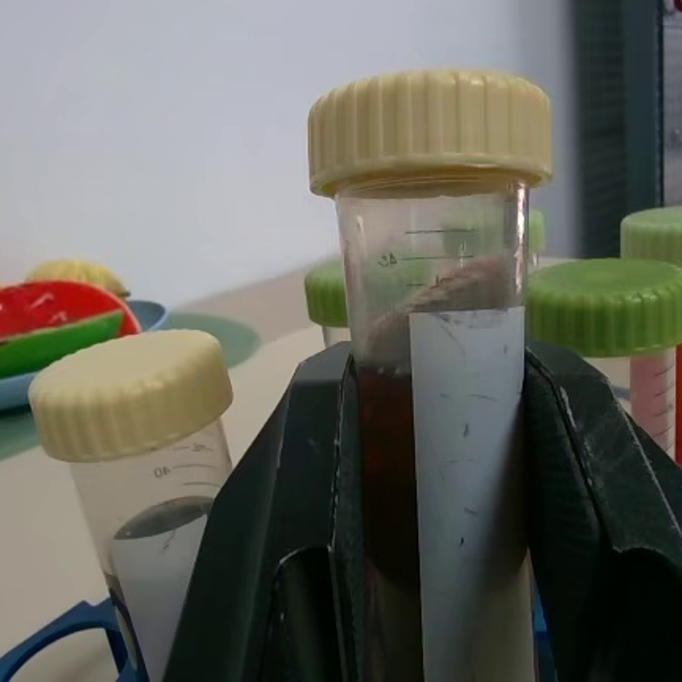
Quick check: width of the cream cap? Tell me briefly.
The cream cap: about 13 mm.
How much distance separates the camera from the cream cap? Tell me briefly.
Approximately 72 mm.
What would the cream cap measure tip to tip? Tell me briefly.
I make the cream cap about 31 mm.
